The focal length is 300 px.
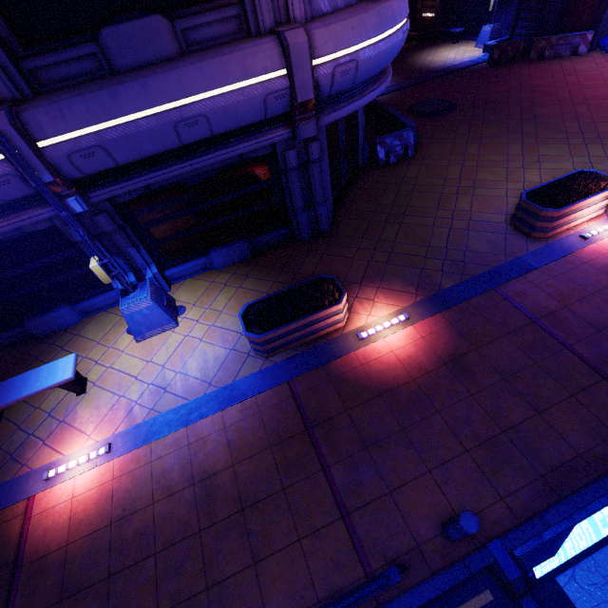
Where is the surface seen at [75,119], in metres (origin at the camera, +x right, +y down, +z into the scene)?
(-3.64, -2.94, 4.84)

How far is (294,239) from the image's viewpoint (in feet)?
30.0

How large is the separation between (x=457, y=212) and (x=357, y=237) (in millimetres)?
2972

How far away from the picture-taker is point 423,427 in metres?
5.17

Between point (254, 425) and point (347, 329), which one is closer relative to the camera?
point (254, 425)

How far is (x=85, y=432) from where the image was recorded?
6.10m

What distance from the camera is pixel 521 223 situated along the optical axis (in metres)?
7.69

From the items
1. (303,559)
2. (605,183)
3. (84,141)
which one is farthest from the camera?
(605,183)

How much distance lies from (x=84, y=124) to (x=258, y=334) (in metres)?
4.52

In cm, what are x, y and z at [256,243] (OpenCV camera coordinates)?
(-140, -176, 886)

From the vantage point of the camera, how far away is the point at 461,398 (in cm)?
537

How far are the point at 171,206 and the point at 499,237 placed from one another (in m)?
8.33

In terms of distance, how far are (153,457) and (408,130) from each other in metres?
12.3

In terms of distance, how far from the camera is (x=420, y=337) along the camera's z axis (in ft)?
20.7

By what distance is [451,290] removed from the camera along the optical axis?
695cm

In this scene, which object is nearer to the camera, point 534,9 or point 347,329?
point 347,329

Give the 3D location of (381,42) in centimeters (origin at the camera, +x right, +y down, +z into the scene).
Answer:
(155, -526, 611)

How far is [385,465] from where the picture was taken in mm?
4879

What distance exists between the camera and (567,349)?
5648 millimetres

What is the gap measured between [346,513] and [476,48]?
26.0 m

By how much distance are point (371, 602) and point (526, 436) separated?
3313mm

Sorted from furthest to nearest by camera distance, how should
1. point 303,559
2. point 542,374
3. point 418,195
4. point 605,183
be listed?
point 418,195
point 605,183
point 542,374
point 303,559

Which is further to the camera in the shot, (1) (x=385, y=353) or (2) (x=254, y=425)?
(1) (x=385, y=353)
